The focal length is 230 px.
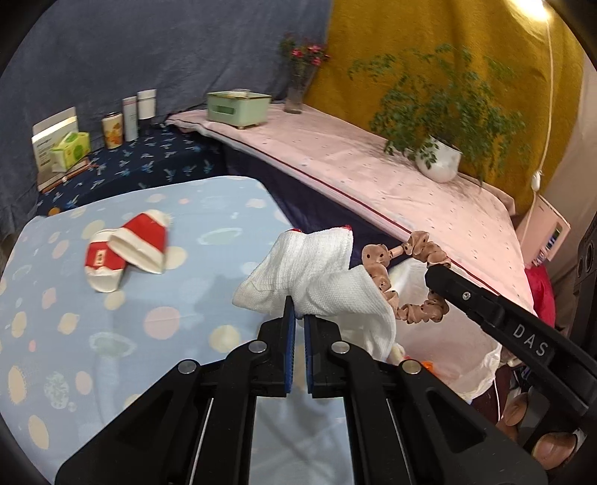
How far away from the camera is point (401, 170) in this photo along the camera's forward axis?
654 millimetres

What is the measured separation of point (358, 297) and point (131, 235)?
0.285 metres

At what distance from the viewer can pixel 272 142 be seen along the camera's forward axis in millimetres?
580

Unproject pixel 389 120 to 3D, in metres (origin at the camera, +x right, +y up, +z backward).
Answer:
(0.299, 0.405, -0.643)

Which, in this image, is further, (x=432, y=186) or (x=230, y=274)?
(x=432, y=186)

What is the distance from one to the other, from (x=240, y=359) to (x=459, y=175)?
3.603 ft

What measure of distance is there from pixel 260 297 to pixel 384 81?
1086 mm

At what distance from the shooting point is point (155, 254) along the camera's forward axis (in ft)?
0.871

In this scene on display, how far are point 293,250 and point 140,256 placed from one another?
0.769 feet

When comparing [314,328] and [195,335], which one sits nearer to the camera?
[314,328]

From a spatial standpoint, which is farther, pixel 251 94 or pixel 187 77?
pixel 187 77

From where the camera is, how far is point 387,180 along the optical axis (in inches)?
22.38

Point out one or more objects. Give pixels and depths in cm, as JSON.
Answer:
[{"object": "blue dotted table", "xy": [149, 336], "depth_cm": 20.6}]

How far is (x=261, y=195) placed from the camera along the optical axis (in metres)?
0.462

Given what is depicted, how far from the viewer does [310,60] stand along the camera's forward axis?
83.3 centimetres

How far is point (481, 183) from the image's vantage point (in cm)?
55.1

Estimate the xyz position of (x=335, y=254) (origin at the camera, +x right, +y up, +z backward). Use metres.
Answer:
(0.021, -0.007, -0.131)

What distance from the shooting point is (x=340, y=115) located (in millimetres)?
1087
